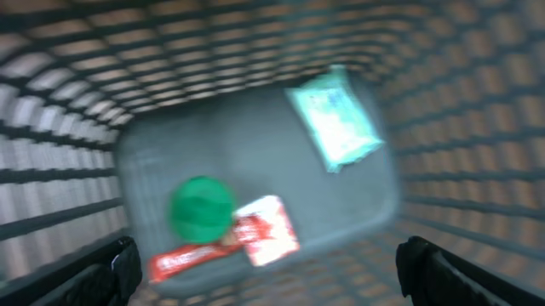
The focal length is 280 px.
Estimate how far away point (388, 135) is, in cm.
37.8
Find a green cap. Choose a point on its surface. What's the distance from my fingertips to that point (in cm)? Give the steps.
Where the fingertips would meet: at (270, 251), depth ≈ 9.5 cm
Green cap: at (203, 201), depth ≈ 27.2 cm
Forward = object depth - fingertip depth = 27.2 - 9.5 = 17.7 cm
Right of the fingertips ≈ -6.8 cm
Down from the fingertips ≈ 1.3 cm
Total distance = √(forward² + right² + down²) = √(17.7² + (-6.8)² + 1.3²) = 19.0 cm
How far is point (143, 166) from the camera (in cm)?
34.3
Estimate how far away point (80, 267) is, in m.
0.07
